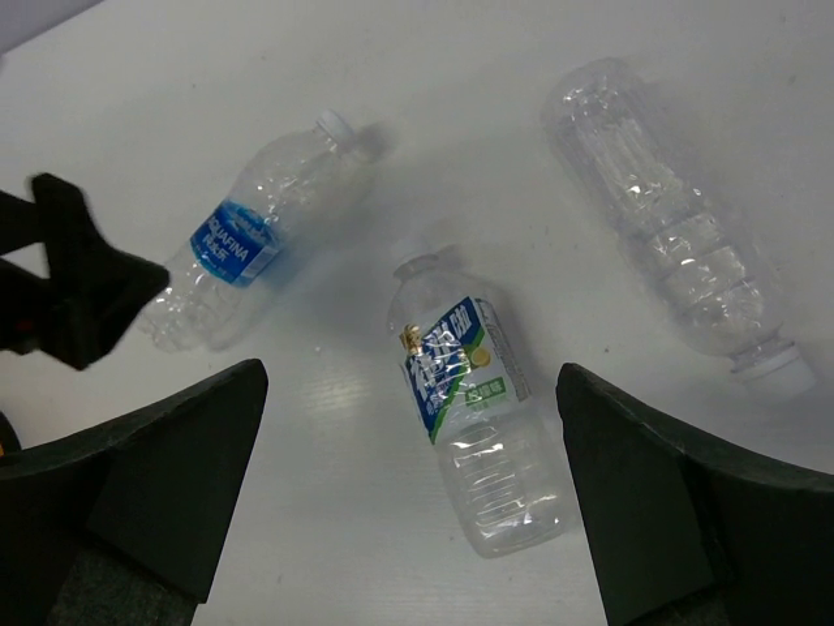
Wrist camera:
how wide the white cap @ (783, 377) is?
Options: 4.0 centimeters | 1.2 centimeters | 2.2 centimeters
2.2 centimeters
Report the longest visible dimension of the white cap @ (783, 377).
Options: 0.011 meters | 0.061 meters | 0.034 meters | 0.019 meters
0.034 meters
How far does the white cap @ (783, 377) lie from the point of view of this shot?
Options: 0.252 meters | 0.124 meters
0.252 meters
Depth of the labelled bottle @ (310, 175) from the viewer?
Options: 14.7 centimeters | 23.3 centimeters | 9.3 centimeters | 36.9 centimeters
36.9 centimeters
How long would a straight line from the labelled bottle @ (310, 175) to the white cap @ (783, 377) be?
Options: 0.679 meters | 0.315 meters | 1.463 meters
0.315 meters
